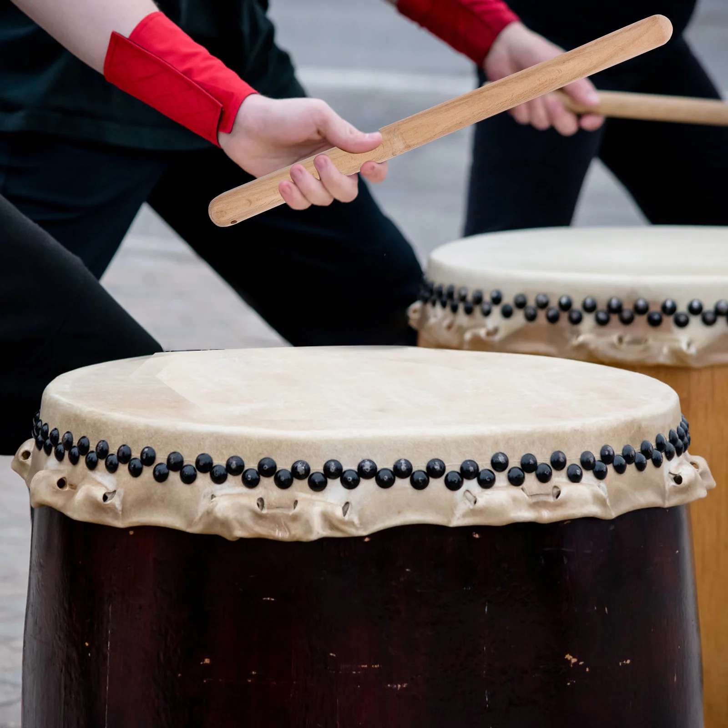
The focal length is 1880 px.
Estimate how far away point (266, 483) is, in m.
1.272
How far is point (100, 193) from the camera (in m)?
1.815
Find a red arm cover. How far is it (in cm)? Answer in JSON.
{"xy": [176, 76], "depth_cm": 154.6}
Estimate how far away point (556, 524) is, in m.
1.292
